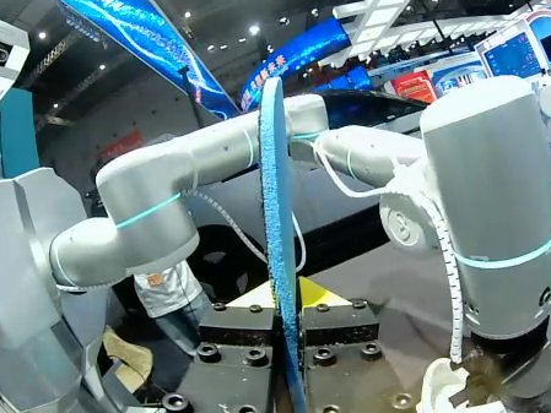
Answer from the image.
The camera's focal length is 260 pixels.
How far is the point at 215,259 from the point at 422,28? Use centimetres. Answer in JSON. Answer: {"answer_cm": 821.4}
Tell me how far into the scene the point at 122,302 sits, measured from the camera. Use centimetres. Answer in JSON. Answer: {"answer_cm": 339.6}
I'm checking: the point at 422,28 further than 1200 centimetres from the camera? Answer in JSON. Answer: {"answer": false}
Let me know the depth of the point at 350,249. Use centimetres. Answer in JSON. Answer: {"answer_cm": 275.2}
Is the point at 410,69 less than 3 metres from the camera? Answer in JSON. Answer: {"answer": false}
